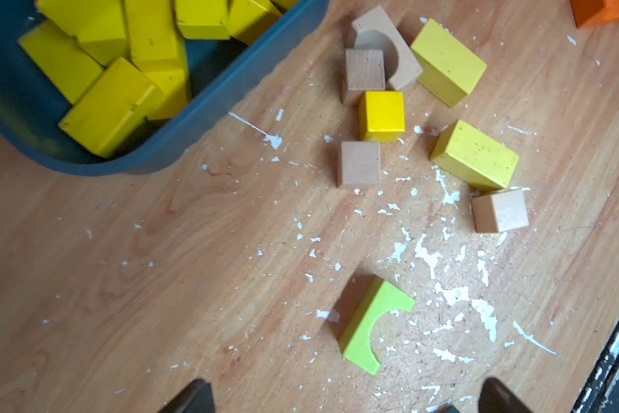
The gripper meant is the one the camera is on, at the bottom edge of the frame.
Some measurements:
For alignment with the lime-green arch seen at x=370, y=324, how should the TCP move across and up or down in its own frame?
The sideways and vertical offset from the gripper's axis to the lime-green arch seen at x=370, y=324 is 2.0 cm right and 7.6 cm down.
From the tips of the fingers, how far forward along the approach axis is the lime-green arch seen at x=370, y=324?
About 10.4 cm, forward only.
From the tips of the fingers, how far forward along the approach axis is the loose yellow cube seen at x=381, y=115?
About 17.8 cm, forward only.
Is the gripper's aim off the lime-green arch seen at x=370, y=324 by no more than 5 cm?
no
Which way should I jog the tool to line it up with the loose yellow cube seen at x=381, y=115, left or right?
Easy: right.
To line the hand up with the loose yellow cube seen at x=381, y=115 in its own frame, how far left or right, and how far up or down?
It's 2.8 cm right and 5.0 cm up in the gripper's frame.
